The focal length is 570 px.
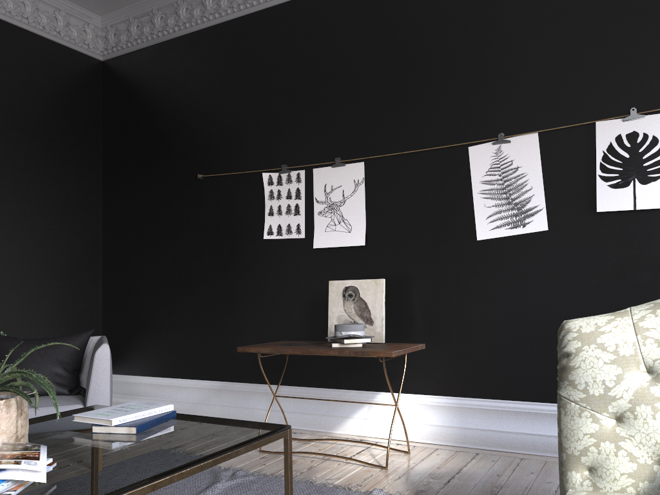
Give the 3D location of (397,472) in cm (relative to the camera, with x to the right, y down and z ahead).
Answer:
(40, 126, 336)

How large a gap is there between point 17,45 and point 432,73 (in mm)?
3709

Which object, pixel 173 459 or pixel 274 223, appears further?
pixel 274 223

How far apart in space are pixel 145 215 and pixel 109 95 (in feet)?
4.51

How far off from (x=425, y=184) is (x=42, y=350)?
2.78 metres

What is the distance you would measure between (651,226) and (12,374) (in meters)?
3.39

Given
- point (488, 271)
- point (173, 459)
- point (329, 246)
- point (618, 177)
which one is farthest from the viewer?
point (329, 246)

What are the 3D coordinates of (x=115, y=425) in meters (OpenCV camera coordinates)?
(-0.78, 0.61, 2.09)

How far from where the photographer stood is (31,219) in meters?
5.14

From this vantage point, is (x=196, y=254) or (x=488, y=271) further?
(x=196, y=254)

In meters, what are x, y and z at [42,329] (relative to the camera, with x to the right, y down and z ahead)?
(-2.60, 0.64, 5.17)

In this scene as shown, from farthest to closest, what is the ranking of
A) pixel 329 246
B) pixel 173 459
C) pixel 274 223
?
1. pixel 274 223
2. pixel 329 246
3. pixel 173 459

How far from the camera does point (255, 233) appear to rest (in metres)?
4.86

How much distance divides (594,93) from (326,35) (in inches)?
82.9

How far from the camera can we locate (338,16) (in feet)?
14.9

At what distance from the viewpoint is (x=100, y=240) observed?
18.9ft

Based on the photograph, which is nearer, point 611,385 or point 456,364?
point 611,385

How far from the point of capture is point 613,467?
1.77m

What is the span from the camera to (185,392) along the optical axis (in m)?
5.13

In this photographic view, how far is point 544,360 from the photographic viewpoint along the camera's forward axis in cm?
368

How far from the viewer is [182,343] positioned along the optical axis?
5.20 m

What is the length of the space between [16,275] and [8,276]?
3.0 inches

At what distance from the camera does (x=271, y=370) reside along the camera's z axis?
4.72 meters
